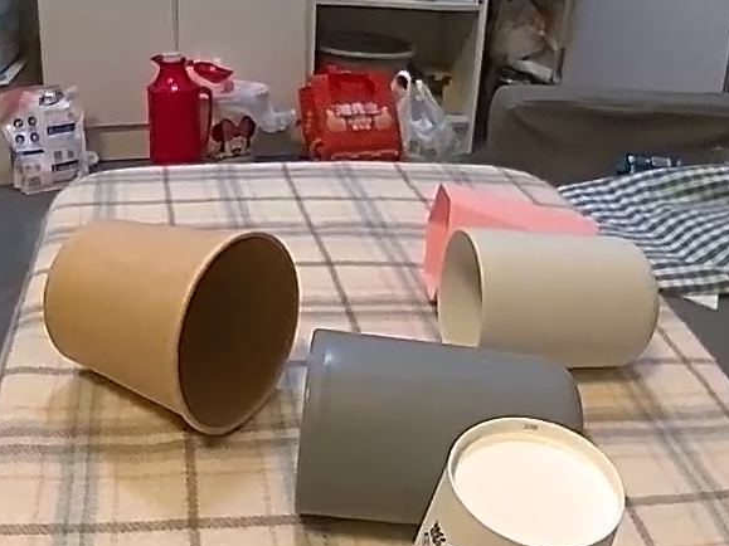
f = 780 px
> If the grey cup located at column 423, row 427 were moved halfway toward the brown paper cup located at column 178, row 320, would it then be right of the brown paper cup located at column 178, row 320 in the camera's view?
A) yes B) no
A) yes
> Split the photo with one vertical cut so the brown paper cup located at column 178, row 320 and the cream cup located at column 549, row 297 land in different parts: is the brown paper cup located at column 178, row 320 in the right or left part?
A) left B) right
A) left
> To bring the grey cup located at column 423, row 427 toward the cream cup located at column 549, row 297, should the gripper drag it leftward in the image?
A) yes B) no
B) no
